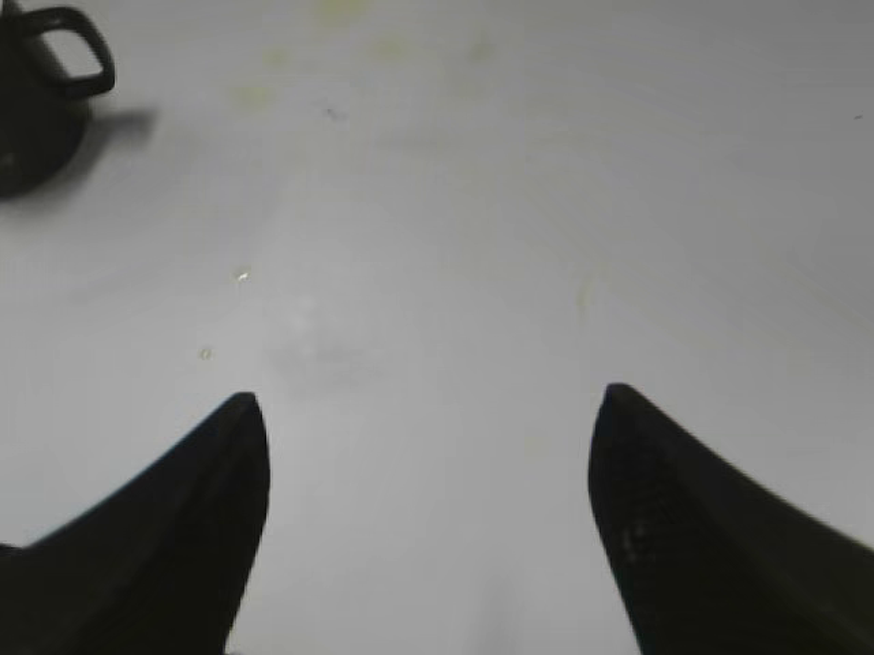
how far till the fingertips are even with the mug at pixel <40, 96>
=> 27.2 cm
Going by the picture from the wrist, should the gripper shift up or shift down to point at the mug at pixel <40, 96>?
=> Up
Give me the side offset to the mug at pixel <40, 96>, measured from the fingertips.
=> Left by 20.0 cm
